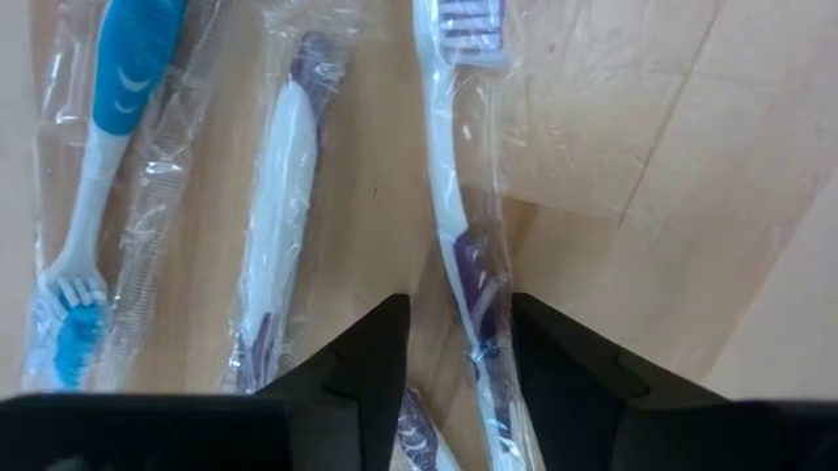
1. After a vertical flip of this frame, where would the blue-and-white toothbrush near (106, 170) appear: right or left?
left
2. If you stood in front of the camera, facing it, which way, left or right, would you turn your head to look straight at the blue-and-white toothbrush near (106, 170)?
right
